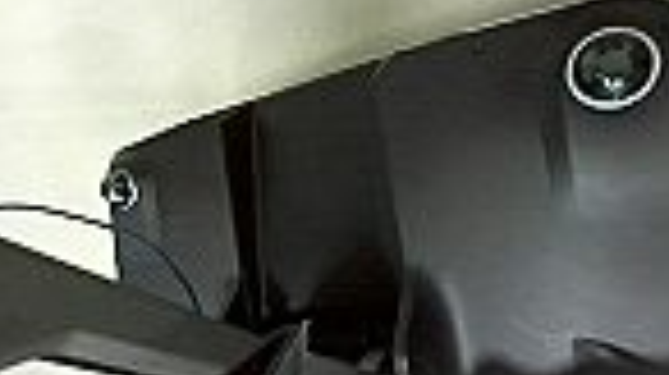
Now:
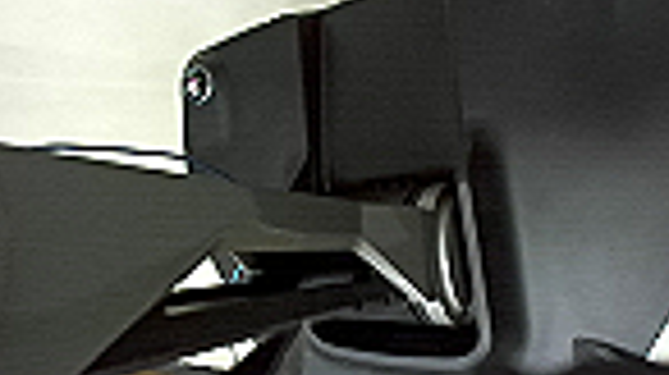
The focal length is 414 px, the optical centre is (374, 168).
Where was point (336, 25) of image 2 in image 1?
[268, 118]
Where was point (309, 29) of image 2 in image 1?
[235, 131]
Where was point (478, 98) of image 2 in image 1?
[418, 244]
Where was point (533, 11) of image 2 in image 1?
[476, 146]
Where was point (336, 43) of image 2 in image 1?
[270, 143]
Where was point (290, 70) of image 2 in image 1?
[217, 181]
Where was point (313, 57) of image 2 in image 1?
[244, 161]
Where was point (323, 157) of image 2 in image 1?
[259, 277]
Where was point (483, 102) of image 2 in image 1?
[423, 251]
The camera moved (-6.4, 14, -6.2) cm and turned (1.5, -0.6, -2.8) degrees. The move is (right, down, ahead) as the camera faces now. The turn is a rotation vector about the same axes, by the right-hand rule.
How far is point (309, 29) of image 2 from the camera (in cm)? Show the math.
Same point in image 1: (235, 131)
Lens distortion: small
With the camera's turn undone = (235, 131) rotated by (-1.5, 0.6, 2.8) degrees = (242, 135)
Disparity in y = 135 - 29 = 106 px
Pixels from centre = 135 - 168 = -33 px
Depth = (focal length · move down - pixels from centre · move ahead) / disparity = (414 · 14 - (-33) · (-6.2)) / 106 = (5796 - 204.6) / 106 = 5591.4 / 106 = 52.7 cm
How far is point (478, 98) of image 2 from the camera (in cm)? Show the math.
Same point in image 1: (418, 244)
Lens distortion: small
With the camera's turn undone = (418, 244) rotated by (-1.5, 0.6, 2.8) degrees = (419, 258)
Disparity in y = 258 - 98 = 160 px
Pixels from centre = 258 - 168 = 90 px
Depth = (focal length · move down - pixels from centre · move ahead) / disparity = (414 · 14 - 90 · (-6.2)) / 160 = (5796 - (-558)) / 160 = 6354 / 160 = 39.7 cm
